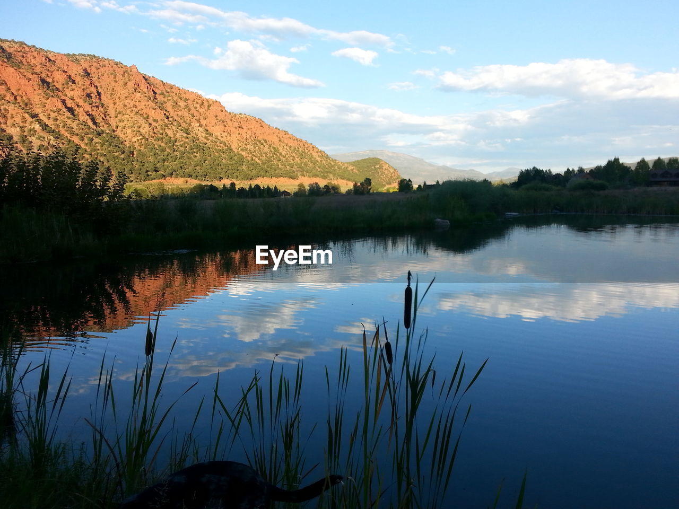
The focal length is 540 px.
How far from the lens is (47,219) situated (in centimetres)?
1170

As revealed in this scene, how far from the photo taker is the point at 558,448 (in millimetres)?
3342

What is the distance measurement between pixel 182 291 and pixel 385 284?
3.49 meters

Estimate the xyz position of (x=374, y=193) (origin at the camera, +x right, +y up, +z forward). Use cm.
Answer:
(279, 492, 4316)

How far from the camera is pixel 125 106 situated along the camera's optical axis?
66812 millimetres

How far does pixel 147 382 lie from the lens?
1.78 metres

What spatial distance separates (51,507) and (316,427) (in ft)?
5.87

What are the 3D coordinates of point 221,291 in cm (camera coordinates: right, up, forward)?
(-193, -61, 879)

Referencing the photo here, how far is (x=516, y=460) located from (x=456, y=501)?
60cm

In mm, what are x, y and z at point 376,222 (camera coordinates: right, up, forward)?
(1538, 1316, 22406)

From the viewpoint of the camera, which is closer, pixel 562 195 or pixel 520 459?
pixel 520 459

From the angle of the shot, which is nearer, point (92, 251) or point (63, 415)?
point (63, 415)

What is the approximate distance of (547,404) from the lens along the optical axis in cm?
399

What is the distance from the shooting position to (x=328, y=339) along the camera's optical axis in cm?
575

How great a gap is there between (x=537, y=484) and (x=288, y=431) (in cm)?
157

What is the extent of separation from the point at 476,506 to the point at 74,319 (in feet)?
18.5

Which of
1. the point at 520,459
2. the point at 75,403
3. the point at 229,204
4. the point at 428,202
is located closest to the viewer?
the point at 520,459

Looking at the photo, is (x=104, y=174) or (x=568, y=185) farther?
(x=568, y=185)

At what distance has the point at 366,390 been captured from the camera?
1.78 m

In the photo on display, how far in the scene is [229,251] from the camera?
581 inches

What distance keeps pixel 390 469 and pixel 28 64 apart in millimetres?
74111

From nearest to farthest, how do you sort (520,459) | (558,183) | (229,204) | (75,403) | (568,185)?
(520,459), (75,403), (229,204), (568,185), (558,183)

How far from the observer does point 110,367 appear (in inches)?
190
